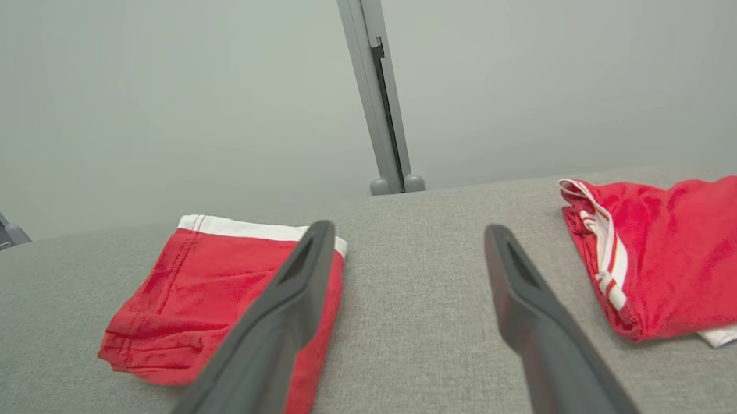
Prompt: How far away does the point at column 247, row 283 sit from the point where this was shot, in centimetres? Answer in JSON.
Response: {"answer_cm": 30.0}

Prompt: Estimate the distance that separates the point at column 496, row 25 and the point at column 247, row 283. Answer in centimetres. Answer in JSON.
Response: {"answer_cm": 54.5}

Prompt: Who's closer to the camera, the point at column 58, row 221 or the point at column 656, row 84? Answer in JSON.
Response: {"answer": "point at column 656, row 84"}

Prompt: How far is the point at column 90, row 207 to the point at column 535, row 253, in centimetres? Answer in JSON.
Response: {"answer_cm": 101.3}

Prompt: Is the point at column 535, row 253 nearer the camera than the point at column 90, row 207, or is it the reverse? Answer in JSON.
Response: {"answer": "point at column 535, row 253"}

